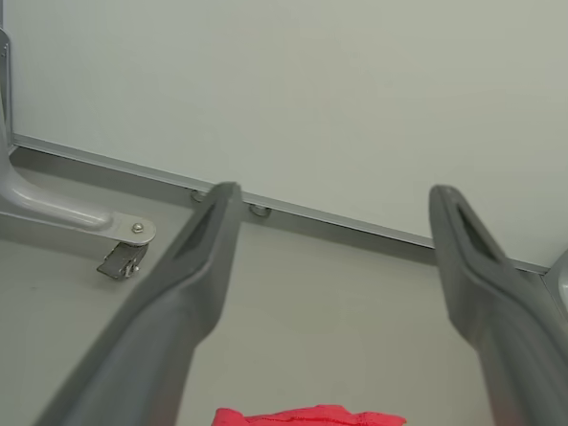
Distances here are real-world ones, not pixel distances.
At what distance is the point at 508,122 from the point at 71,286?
0.650 meters

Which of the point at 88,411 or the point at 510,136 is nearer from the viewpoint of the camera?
the point at 88,411

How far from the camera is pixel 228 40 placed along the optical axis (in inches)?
23.09

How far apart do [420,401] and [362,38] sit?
50.7cm

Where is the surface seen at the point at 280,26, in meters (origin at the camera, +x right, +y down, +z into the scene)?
(-0.004, -0.235, 0.572)

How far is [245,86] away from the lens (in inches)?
24.75

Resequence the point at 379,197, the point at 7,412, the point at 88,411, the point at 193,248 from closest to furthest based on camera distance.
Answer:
the point at 88,411 < the point at 193,248 < the point at 7,412 < the point at 379,197

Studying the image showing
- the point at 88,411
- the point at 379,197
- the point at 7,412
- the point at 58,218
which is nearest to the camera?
the point at 88,411

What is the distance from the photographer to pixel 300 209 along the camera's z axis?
0.774 metres

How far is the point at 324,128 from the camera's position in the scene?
669mm

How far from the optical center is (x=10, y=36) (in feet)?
1.940

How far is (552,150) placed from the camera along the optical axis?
688 millimetres

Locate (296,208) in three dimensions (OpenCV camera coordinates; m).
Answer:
(0.023, -0.009, 0.774)

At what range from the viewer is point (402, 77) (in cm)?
61.2

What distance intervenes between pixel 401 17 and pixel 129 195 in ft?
1.668

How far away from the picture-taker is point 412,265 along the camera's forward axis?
0.868m

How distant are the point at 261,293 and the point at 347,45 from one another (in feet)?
1.253

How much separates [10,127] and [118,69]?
193 millimetres

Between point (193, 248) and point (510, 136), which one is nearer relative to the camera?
point (193, 248)

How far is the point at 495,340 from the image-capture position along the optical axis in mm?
73

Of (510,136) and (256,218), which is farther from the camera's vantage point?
(256,218)

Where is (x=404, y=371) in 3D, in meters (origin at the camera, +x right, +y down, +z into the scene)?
(0.179, 0.234, 0.693)

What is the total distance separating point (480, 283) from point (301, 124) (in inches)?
23.81
